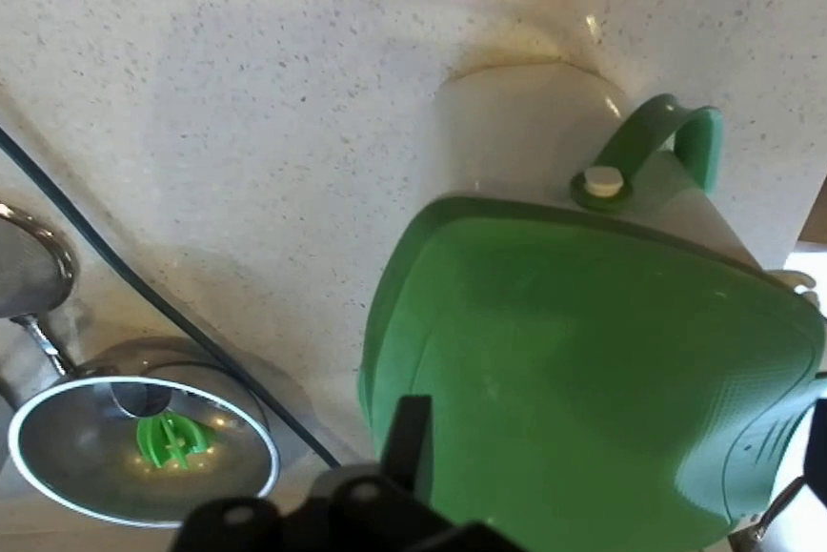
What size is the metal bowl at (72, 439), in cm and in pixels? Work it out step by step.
Real size ≈ 18.9 cm
Edges: (28, 479), (254, 398)
Apparent size = √((254 - 28)² + (479 - 398)²) = 240 px
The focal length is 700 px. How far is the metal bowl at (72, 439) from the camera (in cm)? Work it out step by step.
Distance = focal length × real size / apparent size = 700 × 18.9 / 240 = 55.1 cm
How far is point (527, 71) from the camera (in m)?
0.424
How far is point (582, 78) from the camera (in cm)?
42.2
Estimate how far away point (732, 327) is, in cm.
28.5
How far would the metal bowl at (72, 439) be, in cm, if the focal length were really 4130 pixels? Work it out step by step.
Distance = focal length × real size / apparent size = 4130 × 18.9 / 240 = 325.2 cm
